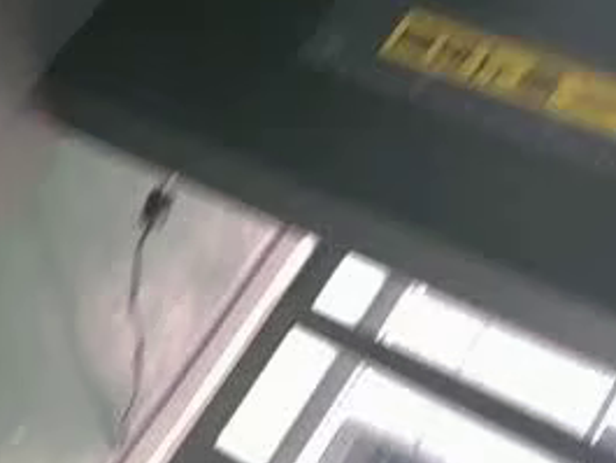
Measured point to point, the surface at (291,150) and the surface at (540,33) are 10.3 cm apart.
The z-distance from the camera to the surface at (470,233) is 36.7 cm.
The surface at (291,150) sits 38.9 cm from the camera.
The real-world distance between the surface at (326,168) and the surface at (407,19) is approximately 7.6 cm.
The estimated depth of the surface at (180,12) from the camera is 43.0 cm.
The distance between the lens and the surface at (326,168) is 38.4 cm.
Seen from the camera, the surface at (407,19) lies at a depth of 42.0 cm.
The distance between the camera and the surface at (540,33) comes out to 41.3 cm.
